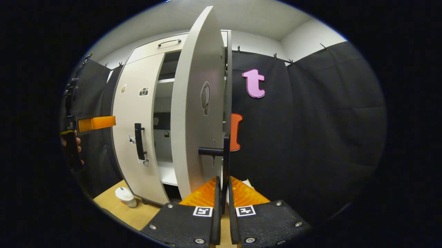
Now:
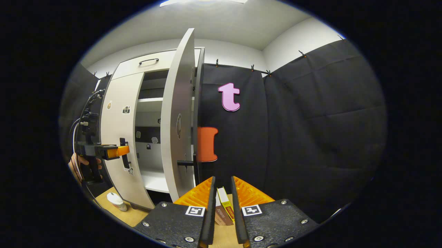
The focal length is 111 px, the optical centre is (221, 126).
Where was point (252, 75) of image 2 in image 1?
[276, 64]
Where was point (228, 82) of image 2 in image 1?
[252, 68]
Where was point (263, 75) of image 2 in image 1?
[286, 64]
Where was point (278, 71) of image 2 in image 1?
[301, 61]
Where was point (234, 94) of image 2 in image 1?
[259, 81]
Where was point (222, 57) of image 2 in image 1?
[242, 45]
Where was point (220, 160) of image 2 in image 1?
[243, 149]
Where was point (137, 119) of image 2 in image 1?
[156, 104]
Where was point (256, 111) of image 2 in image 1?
[281, 100]
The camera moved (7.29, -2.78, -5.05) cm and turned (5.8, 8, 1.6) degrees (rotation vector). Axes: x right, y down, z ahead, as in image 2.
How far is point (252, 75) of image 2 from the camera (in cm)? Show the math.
Same point in image 1: (276, 64)
Lens distortion: too large to triangulate
Estimated depth: about 105.3 cm
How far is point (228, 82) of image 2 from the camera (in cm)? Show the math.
Same point in image 1: (252, 68)
Lens distortion: too large to triangulate
Estimated depth: about 99.3 cm
